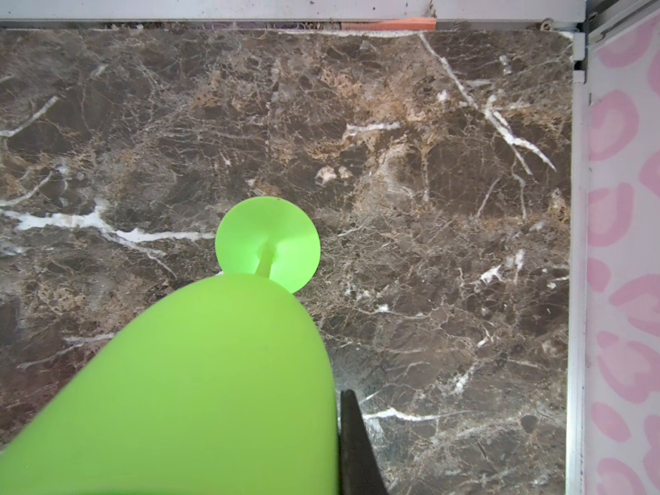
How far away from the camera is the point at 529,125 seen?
226mm

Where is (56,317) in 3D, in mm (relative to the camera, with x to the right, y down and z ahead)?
(-200, 48, 206)

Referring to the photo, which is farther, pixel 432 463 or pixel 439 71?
pixel 432 463

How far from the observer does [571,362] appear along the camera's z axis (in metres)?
0.247

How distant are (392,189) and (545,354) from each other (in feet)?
0.646

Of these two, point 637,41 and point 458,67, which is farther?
point 637,41

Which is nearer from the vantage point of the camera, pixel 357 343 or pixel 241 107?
pixel 241 107

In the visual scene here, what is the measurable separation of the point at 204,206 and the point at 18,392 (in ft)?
0.616

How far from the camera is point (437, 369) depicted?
0.772 ft

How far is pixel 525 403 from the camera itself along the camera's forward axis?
0.246 m

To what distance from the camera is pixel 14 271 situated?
0.201 m

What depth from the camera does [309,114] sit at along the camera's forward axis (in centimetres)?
21.0

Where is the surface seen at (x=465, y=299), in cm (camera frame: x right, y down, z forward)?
(11.5, 4.1, 23.3)

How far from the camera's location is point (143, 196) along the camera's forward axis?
8.05 inches

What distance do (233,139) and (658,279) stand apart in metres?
0.377

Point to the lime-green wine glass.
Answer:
(197, 386)

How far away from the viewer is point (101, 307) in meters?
0.208

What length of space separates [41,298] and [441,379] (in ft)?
1.038
